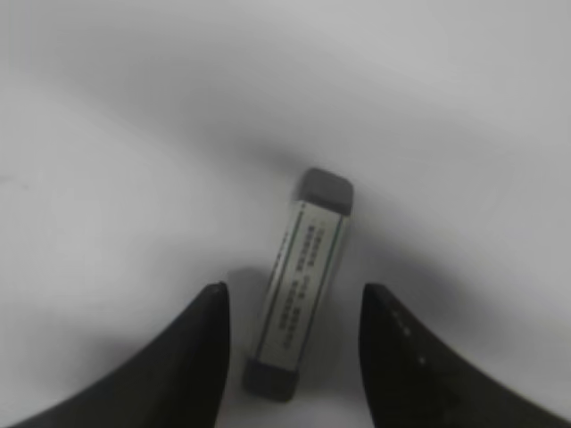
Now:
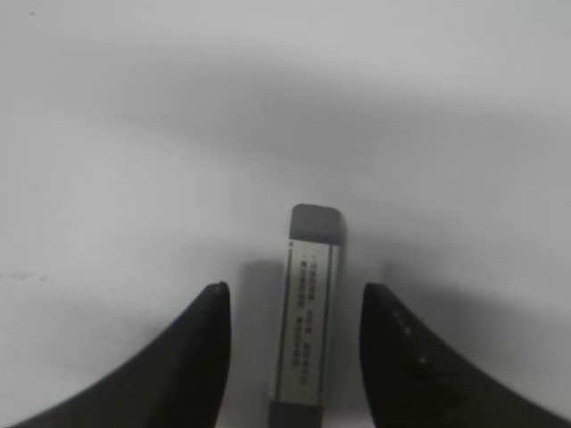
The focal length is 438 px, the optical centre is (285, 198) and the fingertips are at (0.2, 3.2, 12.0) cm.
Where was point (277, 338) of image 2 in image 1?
[268, 298]
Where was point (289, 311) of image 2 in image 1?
[286, 274]
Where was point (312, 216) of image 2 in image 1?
[326, 182]
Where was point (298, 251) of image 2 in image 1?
[308, 214]
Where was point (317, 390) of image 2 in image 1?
[297, 357]
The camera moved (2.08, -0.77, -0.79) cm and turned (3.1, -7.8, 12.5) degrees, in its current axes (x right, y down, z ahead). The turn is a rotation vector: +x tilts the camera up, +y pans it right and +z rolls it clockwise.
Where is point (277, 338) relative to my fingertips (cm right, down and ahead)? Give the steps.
Match in image 1: (268, 298)
Lens distortion: small
With the camera's turn undone = (268, 298) rotated by (-3.1, 7.8, -12.5) degrees = (353, 319)
Shift in x = 353 - 277 = 76 px
Pixels from centre = 353 - 285 = 68 px
Depth = (focal length · move right - pixels from centre · move ahead) / shift = (438 · 2.08 - 68 · (-0.79)) / 76 = (911.04 - (-53.72)) / 76 = 964.76 / 76 = 12.7 cm
Right of the camera = (x - centre x) · depth / focal length = (277 - 285) · 12.7 / 438 = -0.2 cm
Down from the camera = (y - centre y) · depth / focal length = (338 - 198) · 12.7 / 438 = 4.1 cm
From the fingertips = (right, down, depth) - fingertips = (-0.2, 4.1, 12.7) - (0.2, 3.2, 12.0) = (-0.4, 0.9, 0.7) cm
Between the fingers? maybe
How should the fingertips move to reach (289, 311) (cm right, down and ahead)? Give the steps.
Match in image 1: (286, 274)
Lens distortion: small
With the camera's turn undone = (286, 274) rotated by (-3.1, 7.8, -12.5) degrees = (365, 291)
Shift in x = 365 - 289 = 76 px
Pixels from centre = 365 - 285 = 80 px
Depth = (focal length · move right - pixels from centre · move ahead) / shift = (438 · 2.08 - 80 · (-0.79)) / 76 = (911.04 - (-63.2)) / 76 = 974.24 / 76 = 12.8 cm
Right of the camera = (x - centre x) · depth / focal length = (289 - 285) · 12.8 / 438 = 0.1 cm
Down from the camera = (y - centre y) · depth / focal length = (311 - 198) · 12.8 / 438 = 3.3 cm
From the fingertips = (right, down, depth) - fingertips = (0.1, 3.3, 12.8) - (0.2, 3.2, 12.0) = (-0.1, 0.1, 0.8) cm
Between the fingers? maybe
